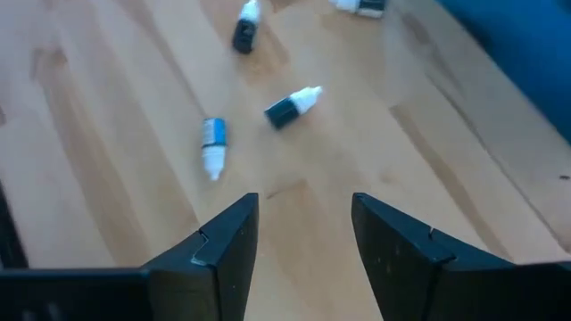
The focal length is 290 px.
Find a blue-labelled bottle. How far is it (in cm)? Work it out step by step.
Location: (212, 146)
Edge pixels: (214, 118), (214, 180)
Apparent size = 180 - 118 = 62 px
True size ≈ 4.9 cm
Depth = focal length × true size / apparent size = 290 × 4.9 / 62 = 22.9 cm
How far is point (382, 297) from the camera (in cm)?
8.3
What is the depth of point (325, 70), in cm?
24.3
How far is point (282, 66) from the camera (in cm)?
24.7
